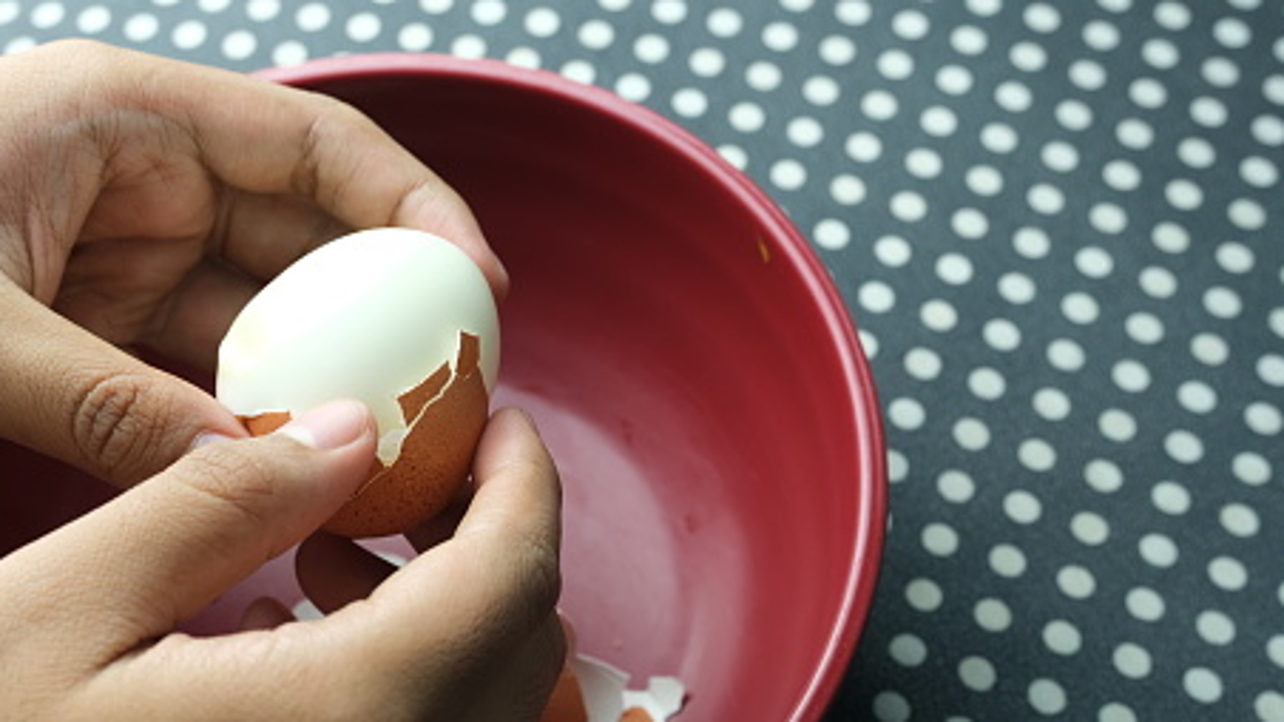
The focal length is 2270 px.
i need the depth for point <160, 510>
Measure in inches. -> ~12.8 inches.
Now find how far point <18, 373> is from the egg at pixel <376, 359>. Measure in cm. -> ~5.6 centimeters.
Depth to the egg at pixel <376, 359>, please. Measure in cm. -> ~36.9 centimeters.
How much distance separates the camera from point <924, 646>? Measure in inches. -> ~17.3 inches.
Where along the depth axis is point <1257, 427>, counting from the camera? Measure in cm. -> ~45.9 centimeters.
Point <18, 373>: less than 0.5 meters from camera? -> Yes.
